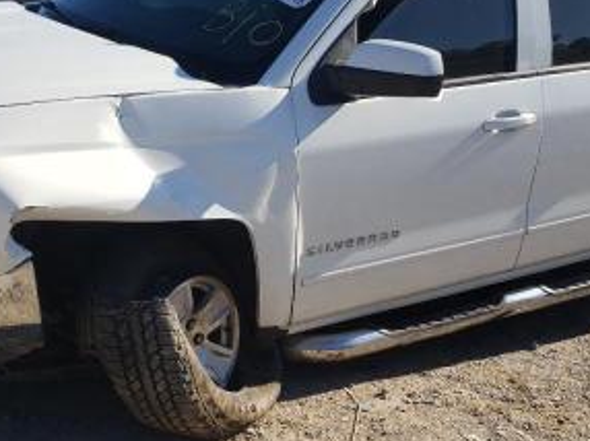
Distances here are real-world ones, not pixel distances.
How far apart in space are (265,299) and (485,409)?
1138 mm

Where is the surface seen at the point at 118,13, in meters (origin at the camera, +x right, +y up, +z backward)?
(-0.73, 0.86, -4.65)

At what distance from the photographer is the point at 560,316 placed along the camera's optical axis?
5846 millimetres

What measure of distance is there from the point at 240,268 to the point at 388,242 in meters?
0.63

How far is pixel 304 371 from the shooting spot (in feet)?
15.9

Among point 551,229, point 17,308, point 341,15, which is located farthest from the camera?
point 551,229

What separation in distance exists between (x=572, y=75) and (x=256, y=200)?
173 centimetres

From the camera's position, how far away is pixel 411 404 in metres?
4.59

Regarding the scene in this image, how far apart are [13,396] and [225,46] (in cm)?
160

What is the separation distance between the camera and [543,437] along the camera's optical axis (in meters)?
4.42

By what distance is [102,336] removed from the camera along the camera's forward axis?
3.73 metres

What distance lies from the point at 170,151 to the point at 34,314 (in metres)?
0.69

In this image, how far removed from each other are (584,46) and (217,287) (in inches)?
81.9

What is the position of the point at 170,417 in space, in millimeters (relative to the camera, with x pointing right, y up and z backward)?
(-430, -678, -3884)

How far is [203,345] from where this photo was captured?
4.05 m

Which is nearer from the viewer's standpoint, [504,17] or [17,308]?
[17,308]

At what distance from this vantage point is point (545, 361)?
5186mm

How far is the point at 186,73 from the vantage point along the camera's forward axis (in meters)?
4.00

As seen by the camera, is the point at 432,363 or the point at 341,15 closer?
the point at 341,15

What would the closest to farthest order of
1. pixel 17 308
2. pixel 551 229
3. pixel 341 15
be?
pixel 17 308, pixel 341 15, pixel 551 229

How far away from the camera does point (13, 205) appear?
11.0 feet

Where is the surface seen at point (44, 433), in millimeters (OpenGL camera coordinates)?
(-921, -784, -4136)
